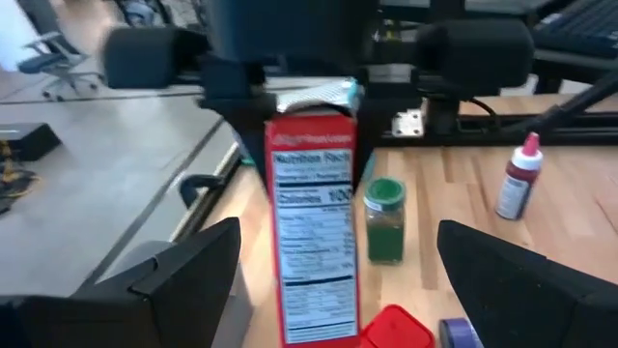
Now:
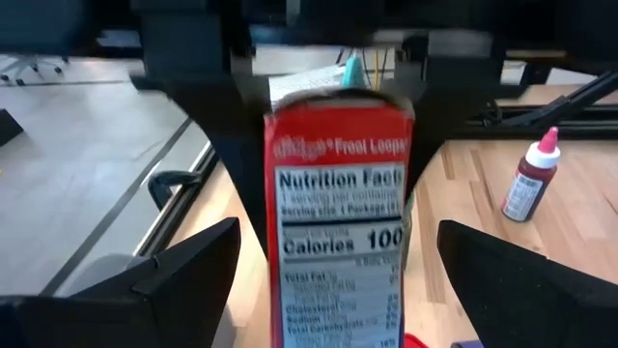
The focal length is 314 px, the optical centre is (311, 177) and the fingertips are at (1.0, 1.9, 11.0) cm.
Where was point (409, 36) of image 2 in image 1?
[359, 69]
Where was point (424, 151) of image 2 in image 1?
[370, 144]
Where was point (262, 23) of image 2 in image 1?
[269, 65]
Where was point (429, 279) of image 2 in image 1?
[424, 270]
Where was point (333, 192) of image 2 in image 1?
[307, 166]
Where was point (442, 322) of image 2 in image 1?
[433, 304]
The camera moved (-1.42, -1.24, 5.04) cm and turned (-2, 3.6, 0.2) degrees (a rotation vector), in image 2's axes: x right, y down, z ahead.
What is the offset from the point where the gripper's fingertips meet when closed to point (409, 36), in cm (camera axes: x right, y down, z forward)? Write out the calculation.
Match in image 1: (359, 69)
Lens distortion: small
Corrected for the turn = (359, 69) rotated by (2, -3.6, -0.2) degrees = (339, 57)
Parallax in x = 339 − 409 = -70 px
Pixels from centre = 339 − 311 = 28 px
Depth = (focal length × move right − pixels from centre × move ahead) / parallax = (314 × (-1.42) − 28 × 5.04) / (-70) = (-445.88 − 141.12) / (-70) = -587 / (-70) = 8.4 cm
Right of the camera = (x − centre x) × depth / focal length = (409 − 311) × 8.4 / 314 = 2.6 cm
Down from the camera = (y − centre y) × depth / focal length = (36 − 177) × 8.4 / 314 = -3.8 cm
Offset = (right, down, depth) − fingertips = (2.6, -3.8, 8.4) − (1.0, 1.9, 11.0) = (1.6, -5.7, -2.6) cm
If I closed now, would that point be between the fingertips? no
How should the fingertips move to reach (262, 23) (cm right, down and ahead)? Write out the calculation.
Match in image 1: (269, 65)
Lens distortion: small
Corrected for the turn = (269, 65) rotated by (2, -3.6, -0.2) degrees = (248, 51)
Parallax in y = 51 − 23 = 28 px
Pixels from centre = 51 − 177 = -126 px
Depth = (focal length × move down − pixels from centre × move ahead) / parallax = (314 × (-1.24) − (-126) × 5.04) / 28 = (-389.36 − (-635.04)) / 28 = 245.68 / 28 = 8.8 cm
Right of the camera = (x − centre x) × depth / focal length = (262 − 311) × 8.8 / 314 = -1.4 cm
Down from the camera = (y − centre y) × depth / focal length = (23 − 177) × 8.8 / 314 = -4.3 cm
Offset = (right, down, depth) − fingertips = (-1.4, -4.3, 8.8) − (1.0, 1.9, 11.0) = (-2.4, -6.2, -2.2) cm
If I closed now, would that point be between the fingertips? no
